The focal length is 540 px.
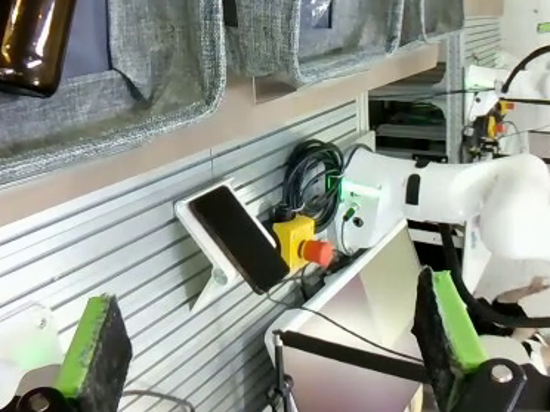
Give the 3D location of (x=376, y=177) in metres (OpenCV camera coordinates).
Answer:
(0.188, -0.050, 0.985)

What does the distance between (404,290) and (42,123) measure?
3.403 ft

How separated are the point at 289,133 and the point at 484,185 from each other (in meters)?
0.35

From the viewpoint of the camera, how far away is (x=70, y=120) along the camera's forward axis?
1.121ft

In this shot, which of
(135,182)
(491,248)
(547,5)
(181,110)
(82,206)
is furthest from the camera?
(547,5)

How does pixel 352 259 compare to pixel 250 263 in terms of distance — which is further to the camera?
pixel 352 259

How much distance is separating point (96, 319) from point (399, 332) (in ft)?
3.85

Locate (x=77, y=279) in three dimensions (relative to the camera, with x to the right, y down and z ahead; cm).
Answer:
(-21.0, 8.2, 54.7)

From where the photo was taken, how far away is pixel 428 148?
231.4 cm

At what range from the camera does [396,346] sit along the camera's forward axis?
3.941ft

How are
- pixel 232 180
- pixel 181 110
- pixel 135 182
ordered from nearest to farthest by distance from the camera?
pixel 181 110
pixel 135 182
pixel 232 180

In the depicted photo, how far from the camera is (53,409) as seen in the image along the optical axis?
0.299 feet

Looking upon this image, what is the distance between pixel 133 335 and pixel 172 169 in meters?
0.21

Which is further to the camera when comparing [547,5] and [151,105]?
[547,5]

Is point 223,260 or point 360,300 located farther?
point 360,300

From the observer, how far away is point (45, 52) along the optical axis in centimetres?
27.2

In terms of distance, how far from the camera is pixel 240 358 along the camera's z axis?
0.83m

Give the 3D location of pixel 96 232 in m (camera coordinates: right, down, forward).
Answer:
(-0.193, 0.031, 0.563)

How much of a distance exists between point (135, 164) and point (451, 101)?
1649 millimetres

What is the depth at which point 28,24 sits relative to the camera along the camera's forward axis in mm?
263

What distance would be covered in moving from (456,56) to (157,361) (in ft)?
4.99

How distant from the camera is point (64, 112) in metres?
0.34

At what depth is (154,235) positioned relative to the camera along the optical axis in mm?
641
